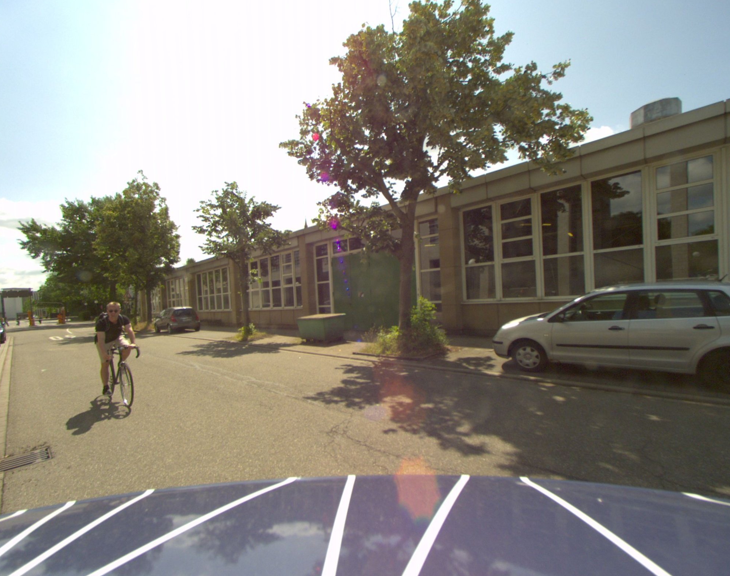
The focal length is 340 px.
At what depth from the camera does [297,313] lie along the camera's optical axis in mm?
17432

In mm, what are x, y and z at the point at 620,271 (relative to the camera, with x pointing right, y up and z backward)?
(6209, 393, -8525)

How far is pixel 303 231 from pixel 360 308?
486 centimetres

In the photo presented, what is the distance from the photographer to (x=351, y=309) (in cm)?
1485

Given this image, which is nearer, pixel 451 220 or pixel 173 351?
pixel 451 220

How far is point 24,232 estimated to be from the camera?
40080 mm

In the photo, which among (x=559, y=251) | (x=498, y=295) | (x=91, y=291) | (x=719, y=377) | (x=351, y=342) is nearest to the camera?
(x=719, y=377)

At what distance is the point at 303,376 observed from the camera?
284 inches

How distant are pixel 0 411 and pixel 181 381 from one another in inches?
113

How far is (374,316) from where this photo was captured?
14013 millimetres

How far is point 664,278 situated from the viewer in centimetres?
804

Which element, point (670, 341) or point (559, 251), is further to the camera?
point (559, 251)

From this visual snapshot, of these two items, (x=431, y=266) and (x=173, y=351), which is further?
(x=431, y=266)

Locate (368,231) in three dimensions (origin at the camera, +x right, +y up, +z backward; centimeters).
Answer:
(8, 165, -1004)

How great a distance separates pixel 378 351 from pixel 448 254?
4.24m

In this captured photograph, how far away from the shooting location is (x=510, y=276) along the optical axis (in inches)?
405

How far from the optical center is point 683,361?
4633mm

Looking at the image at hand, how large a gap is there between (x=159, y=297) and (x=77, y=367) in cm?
2772

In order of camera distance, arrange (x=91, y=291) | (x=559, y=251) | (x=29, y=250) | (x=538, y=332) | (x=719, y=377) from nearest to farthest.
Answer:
1. (x=719, y=377)
2. (x=538, y=332)
3. (x=559, y=251)
4. (x=29, y=250)
5. (x=91, y=291)

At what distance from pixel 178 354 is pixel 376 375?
27.0ft

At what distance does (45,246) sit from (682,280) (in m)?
61.1

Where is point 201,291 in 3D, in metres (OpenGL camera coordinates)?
(-12.99, -0.27, -26.06)

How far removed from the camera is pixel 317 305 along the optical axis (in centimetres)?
1646
